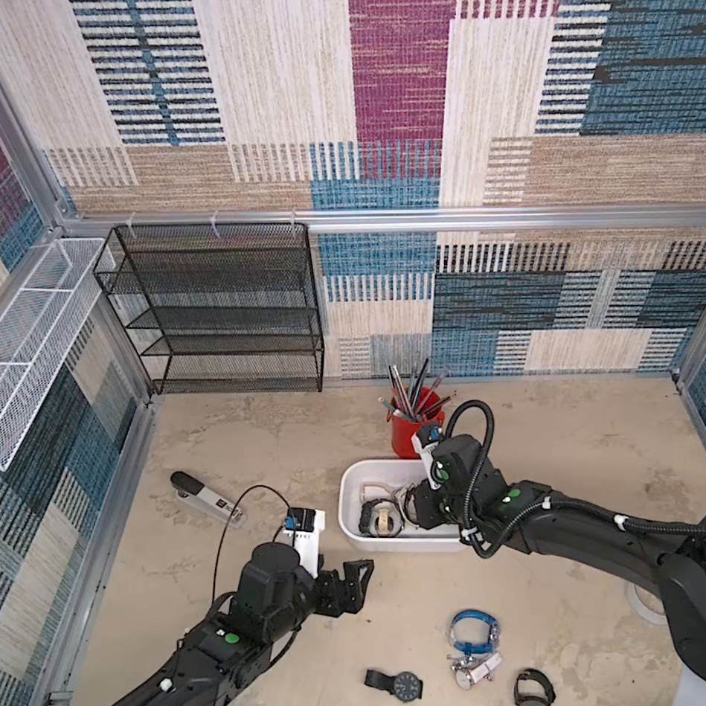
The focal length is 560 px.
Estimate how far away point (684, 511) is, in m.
1.023
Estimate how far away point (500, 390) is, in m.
1.252
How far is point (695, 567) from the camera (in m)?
0.485
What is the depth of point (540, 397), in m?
1.208
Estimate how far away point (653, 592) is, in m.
0.526
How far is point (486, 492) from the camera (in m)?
0.713
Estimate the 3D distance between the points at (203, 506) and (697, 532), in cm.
78.9
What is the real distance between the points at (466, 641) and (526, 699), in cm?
11.6
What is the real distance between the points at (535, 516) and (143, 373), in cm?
78.0
